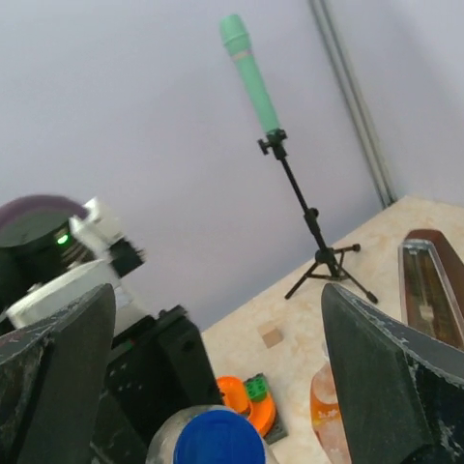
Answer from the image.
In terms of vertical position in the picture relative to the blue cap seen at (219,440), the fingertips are further up.
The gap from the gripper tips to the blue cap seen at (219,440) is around 1.9 in.
